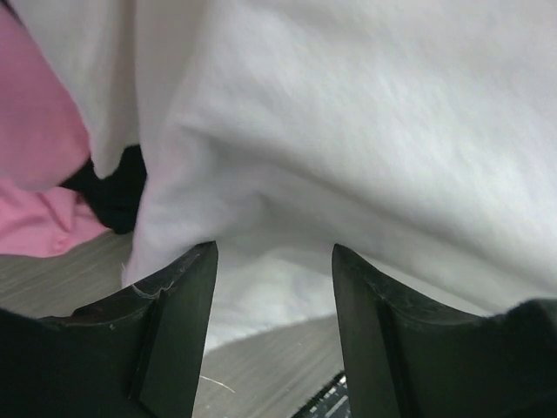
1. the depth at the spot at (x=176, y=225) (mm)? Answer in JSON.
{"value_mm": 137}
2. Report the depth value at the spot at (x=330, y=55). Report lengths in mm. Answer in JSON.
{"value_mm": 107}
3. Depth to the spot at (x=322, y=228), please. Report lengths in mm. Answer in JSON.
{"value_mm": 140}
4. Depth to the spot at (x=321, y=401), please. Report lengths in mm. Answer in JSON.
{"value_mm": 409}
5. What's the depth of the spot at (x=359, y=208) in this frame (mm)? Answer in JSON.
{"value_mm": 126}
6. The spot at (x=347, y=185) closer than 220 mm to the lens? Answer in JSON.
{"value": true}
